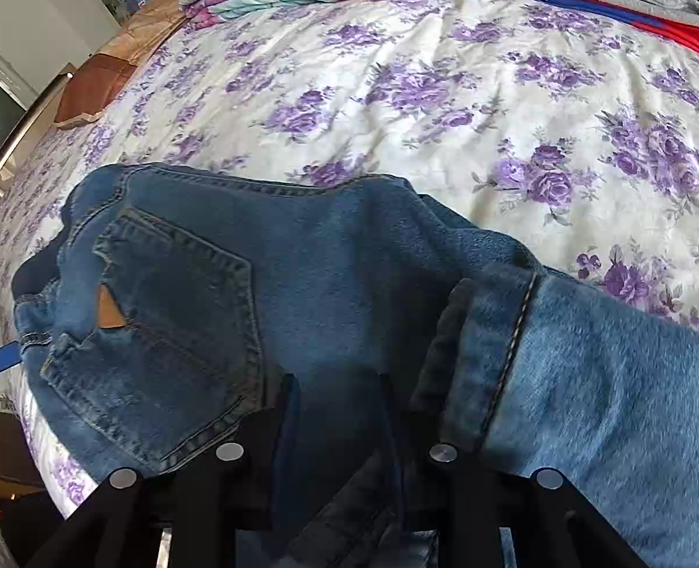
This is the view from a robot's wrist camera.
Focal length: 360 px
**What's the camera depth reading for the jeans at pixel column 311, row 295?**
around 5.5 inches

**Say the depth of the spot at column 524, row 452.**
around 2.8 inches

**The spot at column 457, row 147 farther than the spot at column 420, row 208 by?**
around 1.8 inches

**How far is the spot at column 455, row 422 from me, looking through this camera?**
around 3.2 inches

